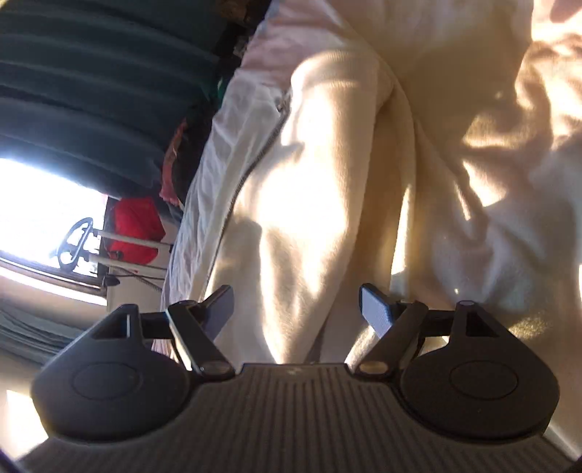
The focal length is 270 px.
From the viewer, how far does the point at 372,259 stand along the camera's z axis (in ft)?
0.494

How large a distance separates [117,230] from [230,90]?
3.211ft

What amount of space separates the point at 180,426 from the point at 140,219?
4.200ft

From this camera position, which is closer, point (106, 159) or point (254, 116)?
point (254, 116)

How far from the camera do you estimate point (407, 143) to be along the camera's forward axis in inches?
5.68

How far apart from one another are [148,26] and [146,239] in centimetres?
116.4

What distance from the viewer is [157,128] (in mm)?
1248

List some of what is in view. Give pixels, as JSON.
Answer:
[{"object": "legs", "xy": [327, 182]}]

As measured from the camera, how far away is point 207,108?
38.64 inches

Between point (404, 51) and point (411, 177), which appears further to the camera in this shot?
point (404, 51)

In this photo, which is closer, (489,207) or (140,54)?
(489,207)

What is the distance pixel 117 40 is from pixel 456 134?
163.6 cm

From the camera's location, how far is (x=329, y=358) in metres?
0.142

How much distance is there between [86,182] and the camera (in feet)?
3.663

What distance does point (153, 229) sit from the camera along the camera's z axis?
115.4 cm

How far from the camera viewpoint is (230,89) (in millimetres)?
454

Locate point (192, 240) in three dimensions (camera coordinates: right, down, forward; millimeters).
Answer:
(-184, 25, 451)

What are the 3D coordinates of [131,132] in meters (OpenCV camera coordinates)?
(-0.865, -0.486, 1.166)
